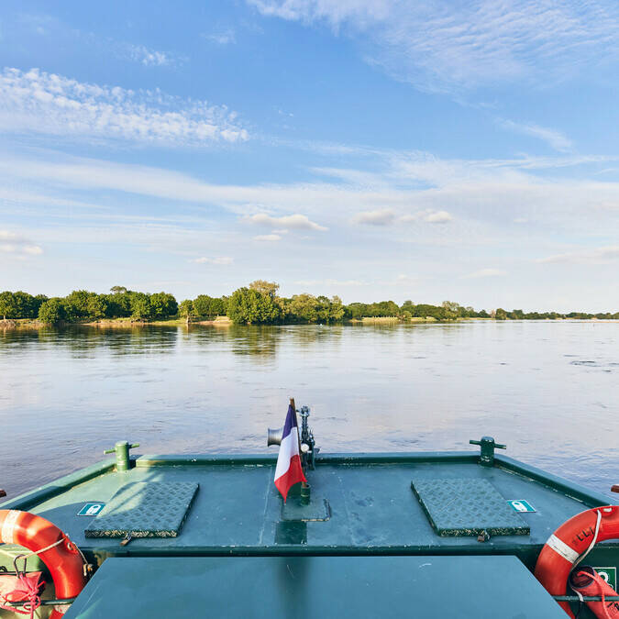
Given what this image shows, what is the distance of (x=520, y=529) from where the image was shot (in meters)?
4.67

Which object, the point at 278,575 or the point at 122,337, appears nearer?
the point at 278,575

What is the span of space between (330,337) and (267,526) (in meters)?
65.4

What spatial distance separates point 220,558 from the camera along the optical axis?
3.83 metres

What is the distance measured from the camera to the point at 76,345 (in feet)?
177

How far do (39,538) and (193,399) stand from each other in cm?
1872

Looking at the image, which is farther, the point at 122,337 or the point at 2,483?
the point at 122,337

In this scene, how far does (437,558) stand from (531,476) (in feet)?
11.0

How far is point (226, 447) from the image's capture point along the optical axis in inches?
574

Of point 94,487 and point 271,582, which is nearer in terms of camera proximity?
point 271,582

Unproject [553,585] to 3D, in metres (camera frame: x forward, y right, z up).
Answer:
(4.15, 2.35, -2.66)

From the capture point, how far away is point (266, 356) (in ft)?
136

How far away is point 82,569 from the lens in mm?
4211

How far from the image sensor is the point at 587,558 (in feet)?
14.7

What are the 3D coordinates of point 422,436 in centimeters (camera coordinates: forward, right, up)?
(1588, 415, -469)

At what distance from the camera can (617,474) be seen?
12.9 meters

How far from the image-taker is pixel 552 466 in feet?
44.5

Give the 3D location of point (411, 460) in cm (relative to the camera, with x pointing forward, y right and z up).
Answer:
(695, 164, -244)

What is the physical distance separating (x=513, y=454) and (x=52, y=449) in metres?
15.5

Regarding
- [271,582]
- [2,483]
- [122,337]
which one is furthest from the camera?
[122,337]

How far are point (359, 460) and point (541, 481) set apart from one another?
2.64m

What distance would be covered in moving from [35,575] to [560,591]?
5078 mm

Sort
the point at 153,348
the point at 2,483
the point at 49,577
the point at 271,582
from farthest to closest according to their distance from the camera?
1. the point at 153,348
2. the point at 2,483
3. the point at 49,577
4. the point at 271,582
